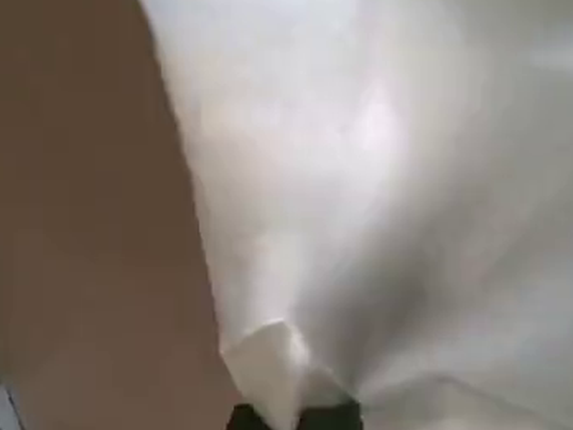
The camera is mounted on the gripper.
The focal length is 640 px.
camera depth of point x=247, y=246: 6.1 inches
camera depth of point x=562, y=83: 4.1 inches
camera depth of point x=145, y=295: 8.1 inches
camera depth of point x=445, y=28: 4.2 inches
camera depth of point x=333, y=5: 4.5 inches
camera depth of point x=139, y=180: 6.7 inches
